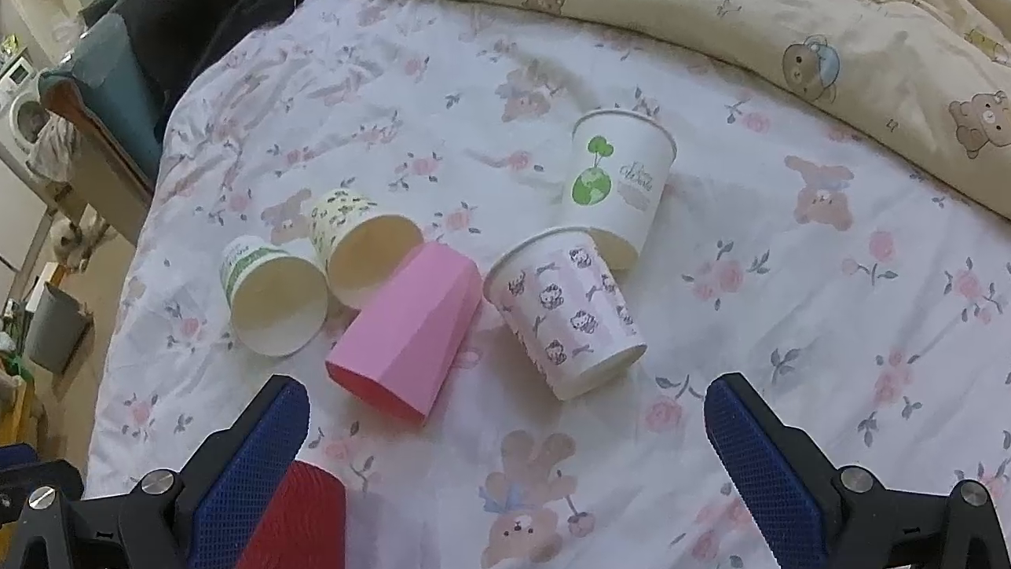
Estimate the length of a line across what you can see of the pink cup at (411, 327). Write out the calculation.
Real size ~ 5.6 cm
Opposite edges: (367, 305), (457, 350)
Apparent size = sqrt((457 - 367)**2 + (350 - 305)**2) = 101 px
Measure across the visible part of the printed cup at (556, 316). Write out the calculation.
Real size ~ 5.6 cm
Opposite edges: (520, 340), (613, 279)
Apparent size = sqrt((613 - 520)**2 + (340 - 279)**2) = 111 px
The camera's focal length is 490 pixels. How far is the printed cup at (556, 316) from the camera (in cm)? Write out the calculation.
Depth = focal length * real size / apparent size = 490 * 5.6 / 111 = 24.7 cm
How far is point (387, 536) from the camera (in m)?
0.23
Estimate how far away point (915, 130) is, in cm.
24.6
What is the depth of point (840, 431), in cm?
18.9
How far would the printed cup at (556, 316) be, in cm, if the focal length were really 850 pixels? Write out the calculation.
Depth = focal length * real size / apparent size = 850 * 5.6 / 111 = 42.9 cm
